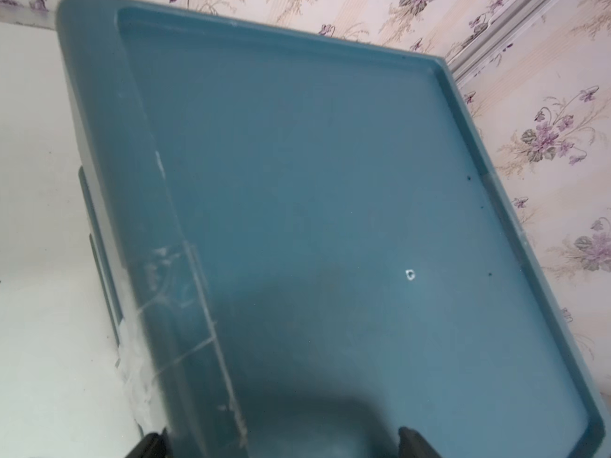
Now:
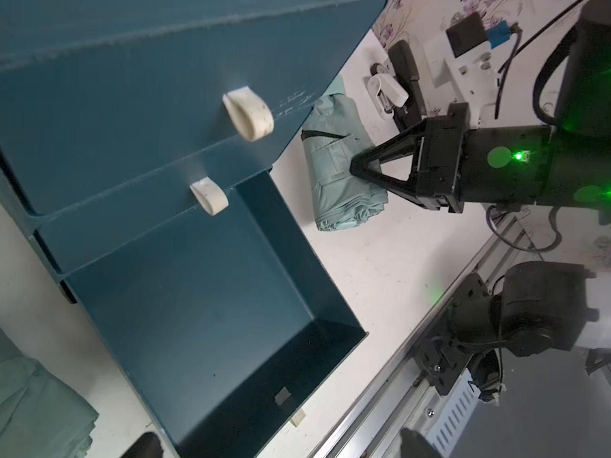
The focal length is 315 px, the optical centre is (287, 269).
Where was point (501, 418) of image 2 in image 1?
out of view
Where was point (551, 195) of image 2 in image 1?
moved
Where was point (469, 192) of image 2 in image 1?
moved
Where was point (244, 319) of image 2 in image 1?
out of view
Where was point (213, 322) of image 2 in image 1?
out of view
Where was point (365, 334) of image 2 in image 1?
out of view
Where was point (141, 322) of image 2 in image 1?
out of view
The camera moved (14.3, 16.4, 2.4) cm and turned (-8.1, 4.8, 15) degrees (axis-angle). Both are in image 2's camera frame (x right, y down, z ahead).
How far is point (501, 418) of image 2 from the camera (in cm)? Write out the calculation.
Match in image 1: out of view, so can't triangulate
Depth by eye ≈ 44.8 cm
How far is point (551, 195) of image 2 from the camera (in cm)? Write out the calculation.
Match in image 1: it moved, so can't triangulate
Depth by eye ≈ 22.6 cm
